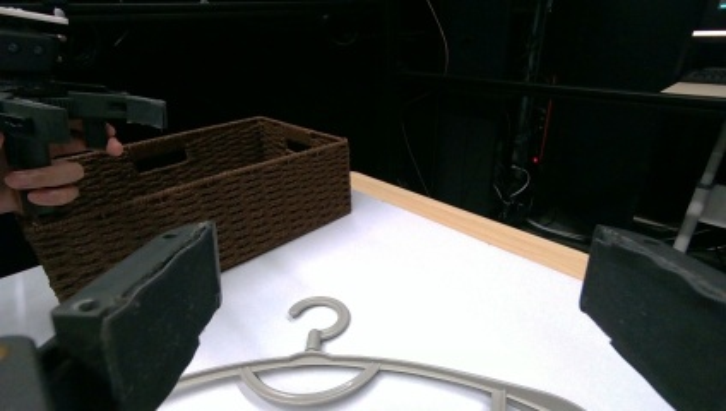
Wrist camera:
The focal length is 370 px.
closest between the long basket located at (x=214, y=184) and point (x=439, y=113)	long basket located at (x=214, y=184)
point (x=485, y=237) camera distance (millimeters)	559
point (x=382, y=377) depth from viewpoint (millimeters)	323
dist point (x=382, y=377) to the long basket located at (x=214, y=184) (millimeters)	276
